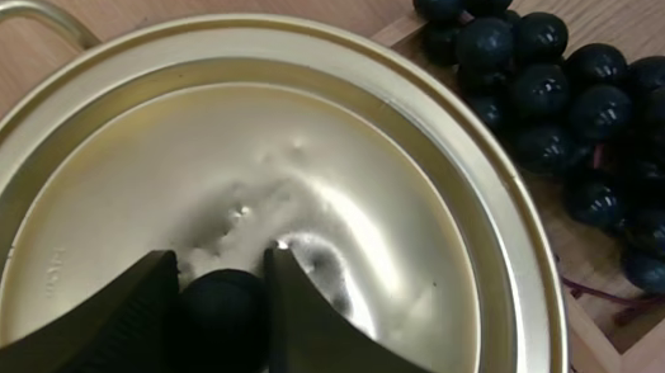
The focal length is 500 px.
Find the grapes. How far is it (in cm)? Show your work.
Location: (572, 124)
Opposite edges: (577, 136), (621, 92)
Apparent size = sqrt((621 - 577)^2 + (136 - 92)^2) = 62 px
True size: about 2.1 cm
Distance = focal length * true size / apparent size = 500 * 2.1 / 62 = 16.9 cm
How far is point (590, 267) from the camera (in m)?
0.202
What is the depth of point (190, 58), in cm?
14.5
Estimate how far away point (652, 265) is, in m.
0.180
